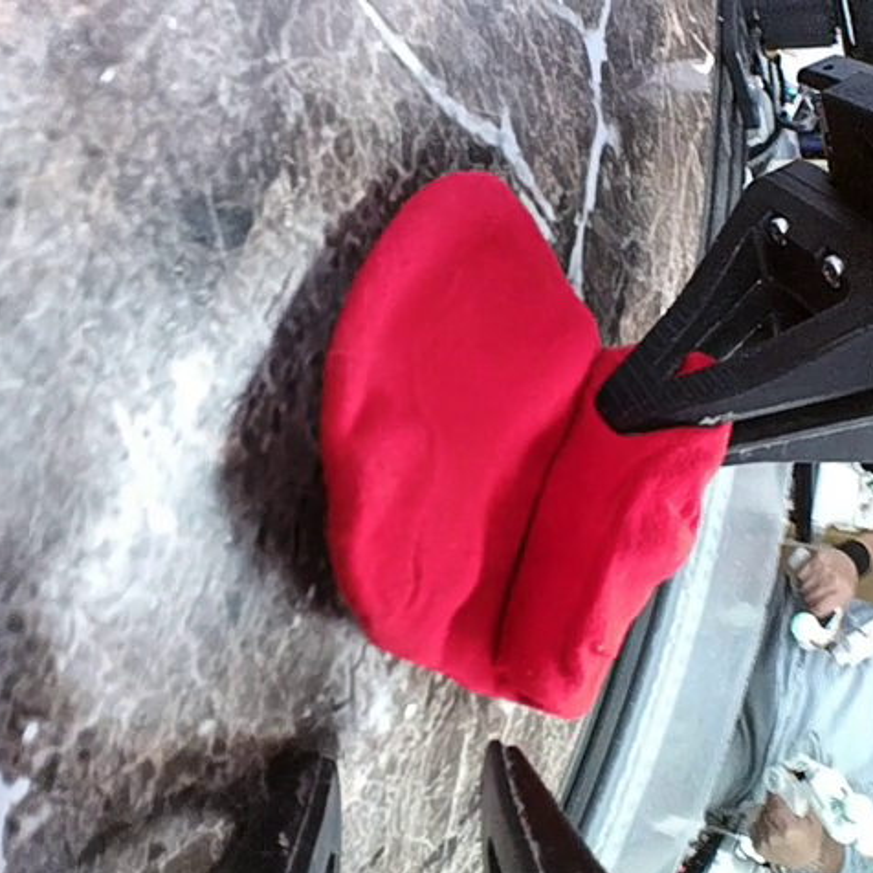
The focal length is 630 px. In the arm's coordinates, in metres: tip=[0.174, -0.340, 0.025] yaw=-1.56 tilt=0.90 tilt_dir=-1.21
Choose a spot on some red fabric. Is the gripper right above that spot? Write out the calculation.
Red fabric: at (507, 532)
Going straight down, the gripper lands at: (344, 739)
Error right in the image: about 0.036 m
Error up in the image: about 0.031 m
Image right, in the arm's axes = (cos(yaw), sin(yaw)) = (cos(-1.56), sin(-1.56)) = (0.011, -1.000)
Image up, in the arm's axes = (-sin(yaw), cos(yaw)) = (1.000, 0.011)
Move = error right * image right + error up * image up = 0.036 * (0.011, -1.000) + 0.031 * (1.000, 0.011) = (0.031, -0.036) m
New position = tip + move = (0.174, -0.340) + (0.031, -0.036) = (0.205, -0.376) m
Length of the move = sqrt(0.031^2 + (-0.036)^2) = 0.048 m
Lined up (within 0.02 m)? 0.048 >= 0.02, so no
